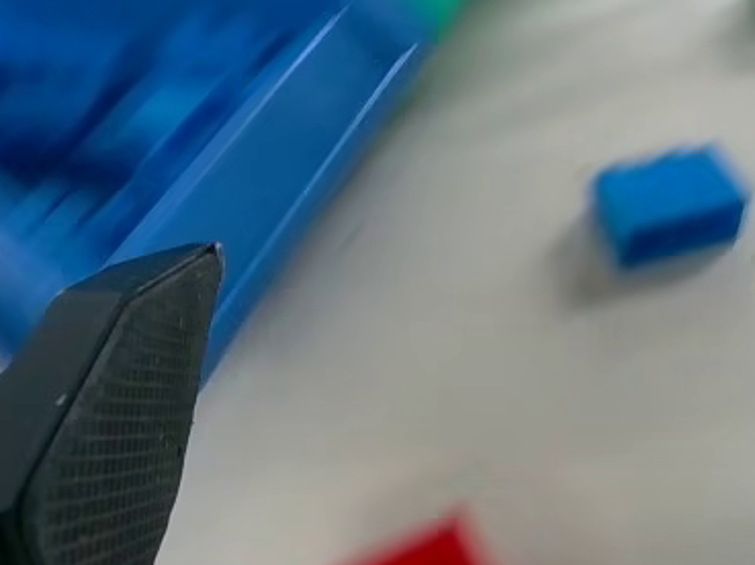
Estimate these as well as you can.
true width of the small blue block seen at (676, 203) ... 0.023 m.
the small blue block seen at (676, 203) z distance from camera ... 0.188 m.
the small blue block seen at (676, 203) length ... 0.034 m.
